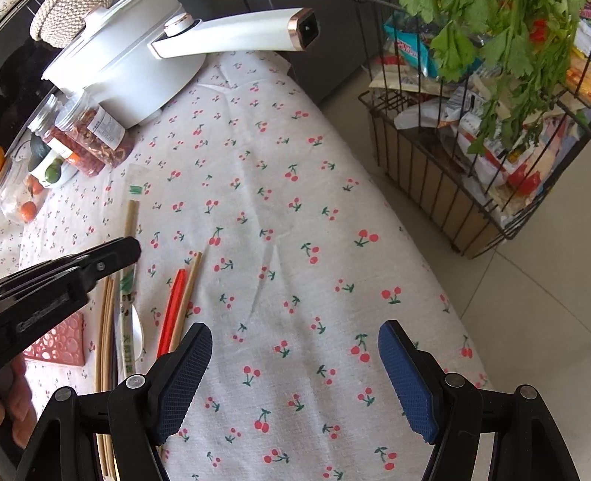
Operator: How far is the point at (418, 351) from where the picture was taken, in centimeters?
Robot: 8.9 cm.
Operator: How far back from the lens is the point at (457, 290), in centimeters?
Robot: 44.5 cm.
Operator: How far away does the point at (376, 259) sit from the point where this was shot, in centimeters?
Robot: 18.6 cm.
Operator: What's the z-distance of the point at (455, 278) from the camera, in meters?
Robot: 0.452 m.
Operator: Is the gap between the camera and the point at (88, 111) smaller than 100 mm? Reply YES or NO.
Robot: NO.
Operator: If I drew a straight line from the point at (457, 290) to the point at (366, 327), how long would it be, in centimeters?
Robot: 37.7 cm.
